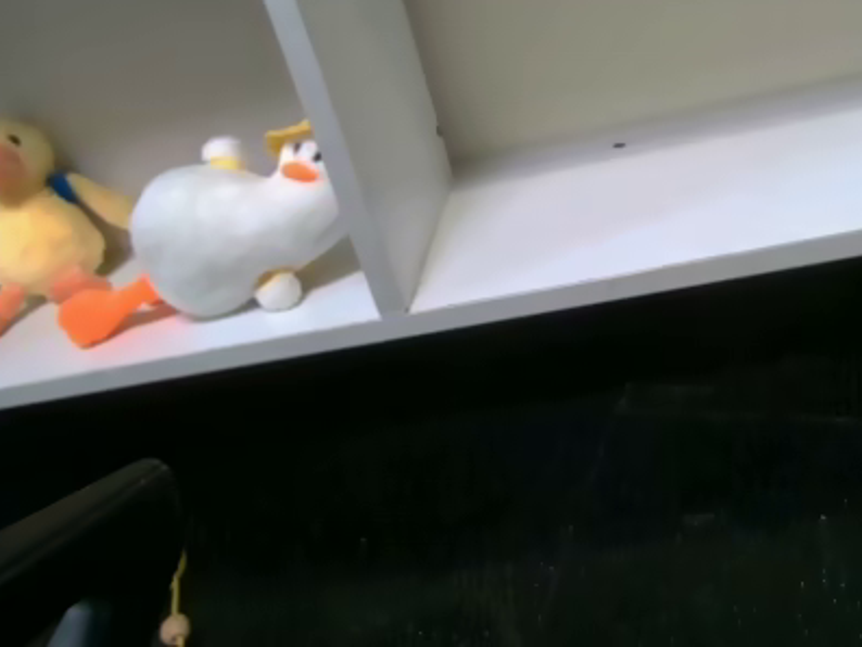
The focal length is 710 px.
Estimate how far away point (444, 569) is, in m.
0.31
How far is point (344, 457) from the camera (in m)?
0.39
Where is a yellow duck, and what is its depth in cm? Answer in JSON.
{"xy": [16, 222], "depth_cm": 41.8}
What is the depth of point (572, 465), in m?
0.34
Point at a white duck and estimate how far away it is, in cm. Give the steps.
Pixel: (231, 237)
Edges: (181, 167), (209, 315)
Apparent size = sqrt((209 - 181)**2 + (315 - 167)**2) = 151 px
Physical size ~ 7.4 cm
Distance = focal length * physical size / apparent size = 710 * 7.4 / 151 = 34.8 cm
